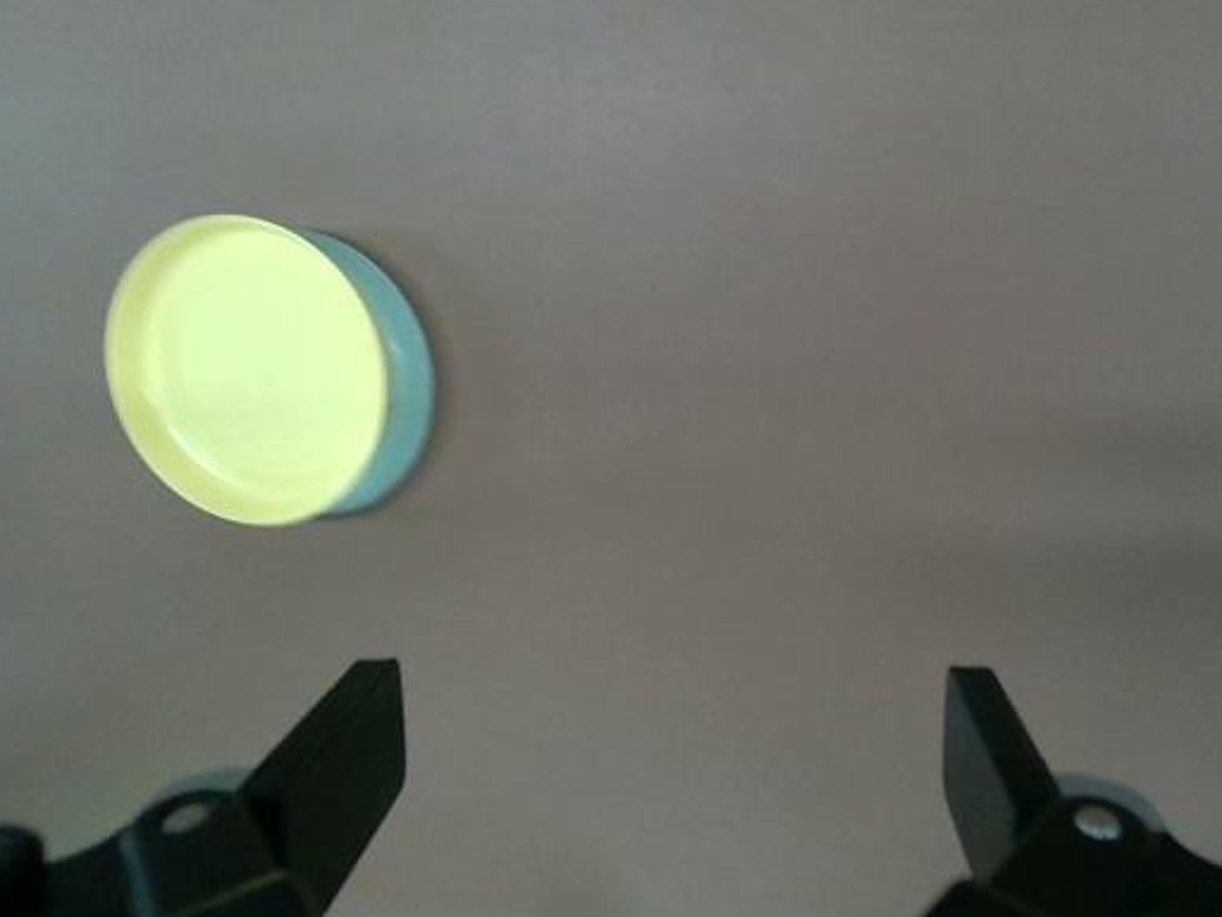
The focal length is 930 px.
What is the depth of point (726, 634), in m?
0.554
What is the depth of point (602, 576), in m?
0.565
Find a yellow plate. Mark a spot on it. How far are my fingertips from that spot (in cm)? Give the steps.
Where the fingertips would meet: pixel (685, 688), depth ≈ 16.4 cm
Yellow plate: pixel (244, 354), depth ≈ 56.5 cm
Forward = object depth - fingertip depth = 56.5 - 16.4 = 40.1 cm
Right of the fingertips ≈ -29.8 cm
Down from the fingertips ≈ -5.8 cm
Straight-line distance = √(forward² + right² + down²) = √(40.1² + (-29.8)² + (-5.8)²) = 50.3 cm
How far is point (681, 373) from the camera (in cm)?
53.6
